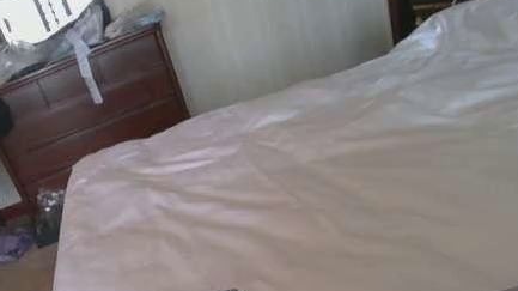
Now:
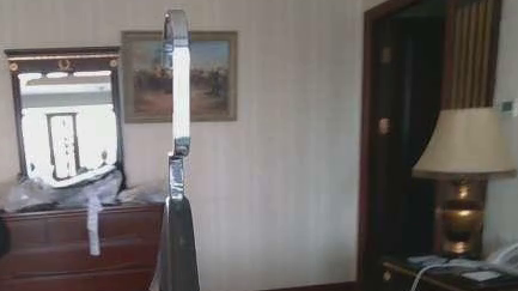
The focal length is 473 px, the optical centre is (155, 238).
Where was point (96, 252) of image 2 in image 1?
[99, 99]
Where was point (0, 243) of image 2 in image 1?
[2, 119]
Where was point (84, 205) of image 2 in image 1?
[71, 53]
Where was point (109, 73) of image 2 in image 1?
out of view
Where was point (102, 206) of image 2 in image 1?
[89, 48]
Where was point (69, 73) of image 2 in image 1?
out of view
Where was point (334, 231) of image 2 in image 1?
[359, 2]
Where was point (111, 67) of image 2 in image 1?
out of view
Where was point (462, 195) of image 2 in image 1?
out of view
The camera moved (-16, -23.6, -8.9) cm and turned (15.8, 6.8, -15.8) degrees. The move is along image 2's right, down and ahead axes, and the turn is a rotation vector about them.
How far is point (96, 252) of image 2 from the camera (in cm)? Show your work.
Match in image 1: (99, 99)
Lens distortion: small
Without the rotation = (99, 99) rotated by (-15.8, -6.8, 15.8) degrees = (67, 213)
Shift in y = 213 - 252 = -39 px
Pixels from centre = 213 - 238 = -25 px
Depth = (focal length * move down - pixels from centre * move ahead) / shift = (473 * (-23.6) - (-25) * (-8.9)) / (-39) = (-11162.8 - 222.5) / (-39) = -11385.3 / (-39) = 291.9 cm
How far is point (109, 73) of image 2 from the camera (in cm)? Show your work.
Match in image 1: out of view, so can't triangulate
Estimated depth: about 321.1 cm
